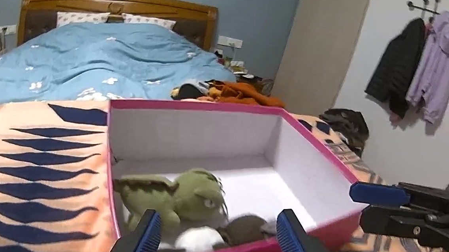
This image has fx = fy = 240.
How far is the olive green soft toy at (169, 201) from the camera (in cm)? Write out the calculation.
Real size: about 5.6 cm
Endpoints: (167, 179), (173, 228)
Apparent size = sqrt((173 - 167)^2 + (228 - 179)^2) = 49 px
Distance from the camera = focal length * real size / apparent size = 240 * 5.6 / 49 = 27.4 cm
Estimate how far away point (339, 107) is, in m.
1.784
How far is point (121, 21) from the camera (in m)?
1.613
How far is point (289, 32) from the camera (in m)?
2.264
